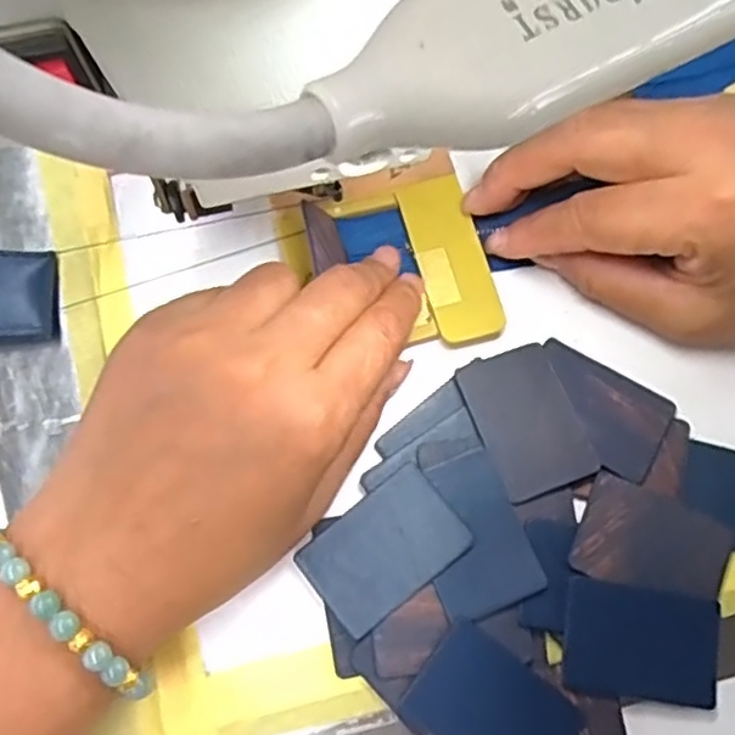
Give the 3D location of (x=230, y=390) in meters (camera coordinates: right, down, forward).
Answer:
(-0.037, 0.006, 0.202)

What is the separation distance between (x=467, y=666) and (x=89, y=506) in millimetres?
129

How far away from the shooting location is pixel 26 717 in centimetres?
19.6

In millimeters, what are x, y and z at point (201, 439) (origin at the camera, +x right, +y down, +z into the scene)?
(-45, 19, 202)

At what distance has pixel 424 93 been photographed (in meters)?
0.11

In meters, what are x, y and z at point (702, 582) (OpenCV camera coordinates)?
(0.113, 0.072, 0.254)

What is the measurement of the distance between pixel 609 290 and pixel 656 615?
111 millimetres

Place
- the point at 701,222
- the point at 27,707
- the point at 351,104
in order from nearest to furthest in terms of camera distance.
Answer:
the point at 351,104 → the point at 27,707 → the point at 701,222

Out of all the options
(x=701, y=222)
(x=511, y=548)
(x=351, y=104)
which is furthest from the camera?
(x=511, y=548)

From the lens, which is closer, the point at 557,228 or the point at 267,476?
the point at 267,476

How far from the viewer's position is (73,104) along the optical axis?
83 millimetres

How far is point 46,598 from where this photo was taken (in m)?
0.20

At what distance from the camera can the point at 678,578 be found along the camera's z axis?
0.827 feet

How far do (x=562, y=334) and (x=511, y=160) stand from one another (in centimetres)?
6.7

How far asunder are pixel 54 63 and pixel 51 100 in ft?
0.23

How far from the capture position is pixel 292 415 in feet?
0.66

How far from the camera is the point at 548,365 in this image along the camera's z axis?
271mm

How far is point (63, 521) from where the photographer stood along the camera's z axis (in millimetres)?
210

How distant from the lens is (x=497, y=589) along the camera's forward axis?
0.25 metres

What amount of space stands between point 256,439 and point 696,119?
16.4 cm

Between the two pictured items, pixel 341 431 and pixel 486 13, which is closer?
pixel 486 13

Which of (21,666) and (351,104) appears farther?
(21,666)

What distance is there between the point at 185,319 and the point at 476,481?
0.367 ft
